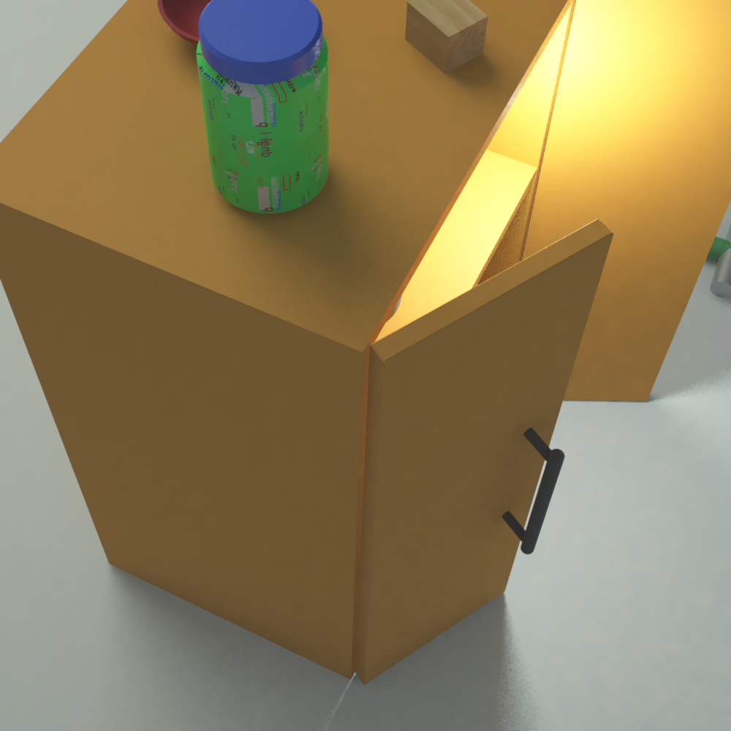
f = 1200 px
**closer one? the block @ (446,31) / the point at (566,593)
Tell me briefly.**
The block @ (446,31) is in front.

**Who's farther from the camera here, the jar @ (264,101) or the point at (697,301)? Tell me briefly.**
The more distant is the point at (697,301).

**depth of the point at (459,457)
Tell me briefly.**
Somewhere near 0.81 m.

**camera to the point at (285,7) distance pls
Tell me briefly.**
Approximately 0.62 m.

